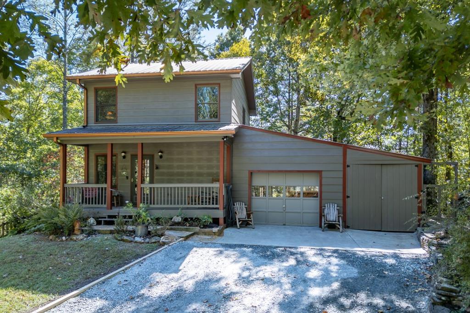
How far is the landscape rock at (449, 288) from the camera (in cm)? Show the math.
Edge pixels: (435, 286), (460, 290)
Real size ≈ 32.3 cm
Size in the image = sqrt((460 - 435)^2 + (290 - 286)^2) = 25 px
Focal length ≈ 300 px
Distance from the camera = focal length * real size / size in the image = 300 * 32.3 / 25 = 387.6 cm
